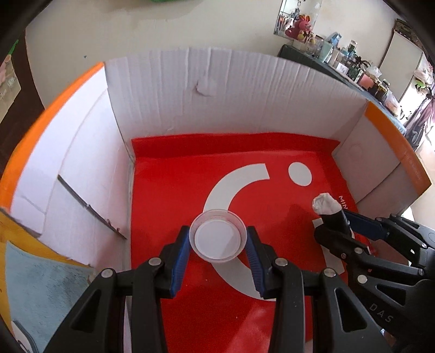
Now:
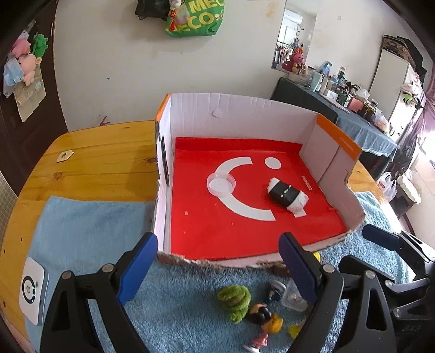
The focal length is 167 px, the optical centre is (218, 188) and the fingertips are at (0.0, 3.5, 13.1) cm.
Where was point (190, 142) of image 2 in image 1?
[159, 145]
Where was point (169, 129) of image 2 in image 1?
[112, 126]
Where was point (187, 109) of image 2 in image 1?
[142, 85]
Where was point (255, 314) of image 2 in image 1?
out of view
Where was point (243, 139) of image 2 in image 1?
[252, 134]
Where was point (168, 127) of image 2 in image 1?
[104, 124]
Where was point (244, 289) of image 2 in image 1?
out of view
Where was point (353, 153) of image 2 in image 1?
[419, 183]
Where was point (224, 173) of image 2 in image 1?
[222, 208]
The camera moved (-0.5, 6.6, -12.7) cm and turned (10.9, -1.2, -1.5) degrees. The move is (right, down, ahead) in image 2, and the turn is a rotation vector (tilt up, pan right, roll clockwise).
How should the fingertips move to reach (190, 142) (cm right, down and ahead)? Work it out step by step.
Match in image 1: (159, 145)
Lens distortion: small
Without the rotation = (159, 145) rotated by (-10.9, 1.2, 1.5) degrees = (165, 176)
Parallax in y = 176 - 142 = 34 px
Pixels from centre = 176 - 188 = -12 px
Depth = (focal length * move down - pixels from centre * move ahead) / parallax = (167 * 6.6 - (-12) * (-12.7)) / 34 = (1102.2 - 152.4) / 34 = 949.8 / 34 = 27.9 cm
Right of the camera ~ -4.8 cm
Down from the camera ~ -7.9 cm
From the fingertips = (right, down, depth) - fingertips = (-4.8, -7.9, 27.9) - (0.0, 3.5, 13.1) = (-4.8, -11.4, 14.8) cm
Between the fingers? no
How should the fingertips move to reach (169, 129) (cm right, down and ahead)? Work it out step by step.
Match in image 1: (112, 126)
Lens distortion: too large to triangulate
Estimated depth ~ 24.6 cm
Right of the camera ~ -7.7 cm
Down from the camera ~ -9.4 cm
From the fingertips = (right, down, depth) - fingertips = (-7.7, -9.4, 24.6) - (0.0, 3.5, 13.1) = (-7.7, -12.9, 11.5) cm
Between the fingers? no
